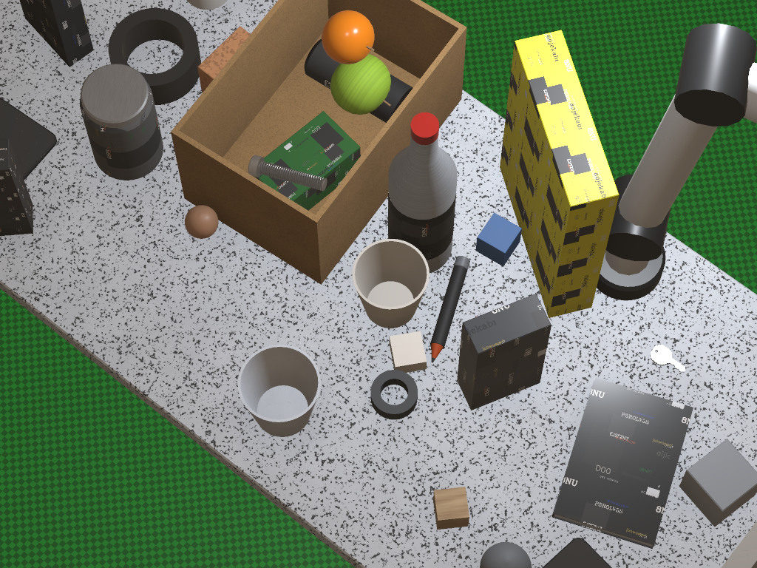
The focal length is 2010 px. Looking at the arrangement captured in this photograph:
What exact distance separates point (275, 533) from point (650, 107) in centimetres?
100.2

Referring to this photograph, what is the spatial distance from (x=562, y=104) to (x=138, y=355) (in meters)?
0.58

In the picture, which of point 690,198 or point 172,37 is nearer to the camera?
point 172,37

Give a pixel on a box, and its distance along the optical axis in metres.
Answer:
(313, 157), 2.361 metres

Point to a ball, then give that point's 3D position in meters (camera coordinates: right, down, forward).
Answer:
[201, 222], at (-0.207, -0.072, 2.352)

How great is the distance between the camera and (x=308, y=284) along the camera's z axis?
7.747 feet

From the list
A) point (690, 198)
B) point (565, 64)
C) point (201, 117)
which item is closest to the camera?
point (565, 64)

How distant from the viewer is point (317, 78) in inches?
95.87

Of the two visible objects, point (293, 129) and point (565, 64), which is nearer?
point (565, 64)

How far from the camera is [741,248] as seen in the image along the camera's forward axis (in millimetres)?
3402

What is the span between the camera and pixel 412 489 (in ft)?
7.41

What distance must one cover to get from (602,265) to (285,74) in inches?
18.12

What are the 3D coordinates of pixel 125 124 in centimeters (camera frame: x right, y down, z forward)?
(-28.9, -18.2, 229.2)

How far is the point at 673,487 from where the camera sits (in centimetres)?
226.0

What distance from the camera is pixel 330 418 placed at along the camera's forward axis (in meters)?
2.29

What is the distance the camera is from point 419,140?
6.914 feet

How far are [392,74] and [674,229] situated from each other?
1.08m

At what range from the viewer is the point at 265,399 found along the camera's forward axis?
7.544ft

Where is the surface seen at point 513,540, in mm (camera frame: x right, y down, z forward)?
(150, 285, 2236)
